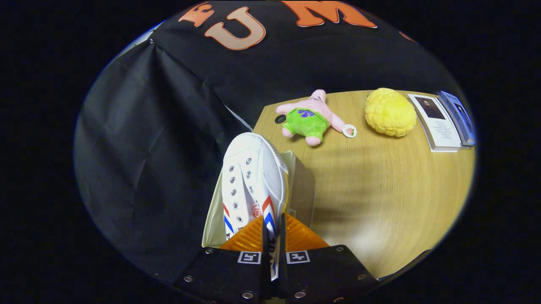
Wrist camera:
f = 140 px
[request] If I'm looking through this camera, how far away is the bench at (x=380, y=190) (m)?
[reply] about 0.250 meters
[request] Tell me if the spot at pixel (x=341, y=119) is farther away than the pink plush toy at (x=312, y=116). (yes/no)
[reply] yes
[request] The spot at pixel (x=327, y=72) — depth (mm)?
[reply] about 477 millimeters
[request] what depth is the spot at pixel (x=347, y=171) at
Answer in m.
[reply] about 0.326 meters
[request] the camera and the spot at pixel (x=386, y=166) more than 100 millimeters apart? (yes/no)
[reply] yes
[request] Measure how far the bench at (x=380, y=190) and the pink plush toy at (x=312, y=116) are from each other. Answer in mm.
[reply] about 290 millimeters
